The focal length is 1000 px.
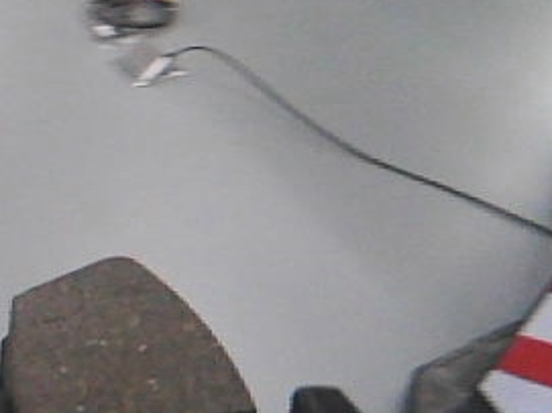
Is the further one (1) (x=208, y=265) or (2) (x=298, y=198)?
(2) (x=298, y=198)

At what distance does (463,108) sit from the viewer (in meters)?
2.14

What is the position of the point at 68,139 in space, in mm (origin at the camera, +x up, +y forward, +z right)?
(124, 1822, -383)

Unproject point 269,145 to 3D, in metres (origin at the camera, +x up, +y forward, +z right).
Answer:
(0.116, 1.922, -0.012)

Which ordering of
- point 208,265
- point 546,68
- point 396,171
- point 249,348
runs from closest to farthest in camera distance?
point 249,348, point 208,265, point 396,171, point 546,68

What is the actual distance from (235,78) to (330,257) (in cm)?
55.7

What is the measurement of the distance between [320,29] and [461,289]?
2.770 ft

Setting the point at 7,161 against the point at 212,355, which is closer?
the point at 212,355

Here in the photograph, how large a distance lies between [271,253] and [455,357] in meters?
0.36

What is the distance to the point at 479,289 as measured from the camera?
1.70 metres

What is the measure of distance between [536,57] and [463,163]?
510 millimetres

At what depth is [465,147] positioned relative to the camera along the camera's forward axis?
202.7cm

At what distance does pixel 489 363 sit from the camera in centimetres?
143.8

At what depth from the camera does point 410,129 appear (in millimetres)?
2042

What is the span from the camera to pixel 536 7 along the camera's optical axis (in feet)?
8.41

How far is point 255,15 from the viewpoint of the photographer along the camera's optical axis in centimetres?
231.2

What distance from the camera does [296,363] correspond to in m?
1.49

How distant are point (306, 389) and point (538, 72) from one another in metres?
2.27

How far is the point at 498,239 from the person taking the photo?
1811 mm

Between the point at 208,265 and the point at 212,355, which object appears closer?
the point at 212,355

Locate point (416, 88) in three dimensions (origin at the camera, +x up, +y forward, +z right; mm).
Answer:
(250, 2177, 294)

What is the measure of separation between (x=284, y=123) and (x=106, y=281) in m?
1.84

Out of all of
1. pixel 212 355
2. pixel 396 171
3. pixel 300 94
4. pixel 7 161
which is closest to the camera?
pixel 212 355
